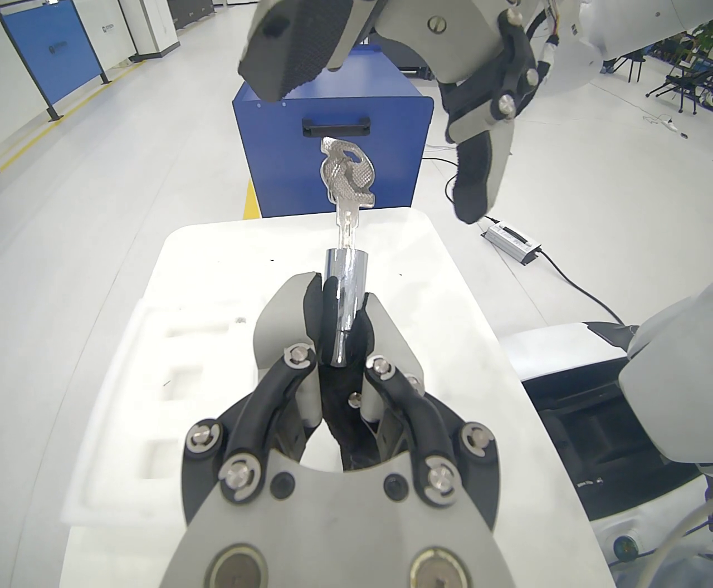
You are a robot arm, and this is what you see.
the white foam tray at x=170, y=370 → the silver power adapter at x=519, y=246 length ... 1616 mm
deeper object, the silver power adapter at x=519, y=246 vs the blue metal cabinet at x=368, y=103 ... the silver power adapter
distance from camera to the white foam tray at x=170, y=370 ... 361 mm
